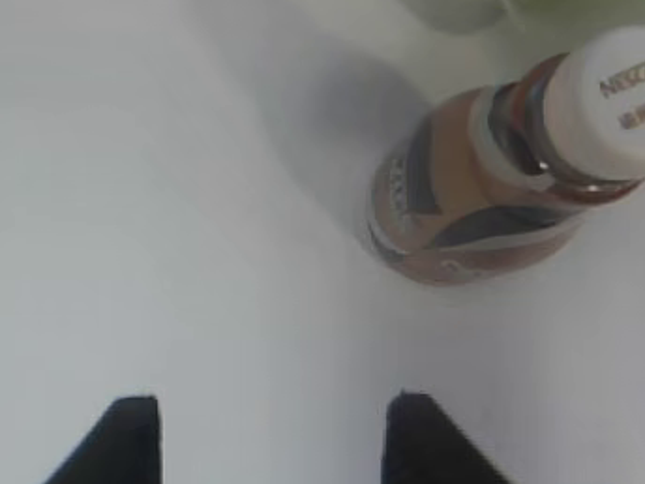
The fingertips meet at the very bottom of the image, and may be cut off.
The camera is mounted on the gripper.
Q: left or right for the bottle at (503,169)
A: The lateral correction needed for the bottle at (503,169) is to the right.
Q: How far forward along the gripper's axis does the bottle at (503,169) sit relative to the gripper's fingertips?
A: Depth-wise, along the approach, the bottle at (503,169) lies in front of the fingers by 12.7 cm.
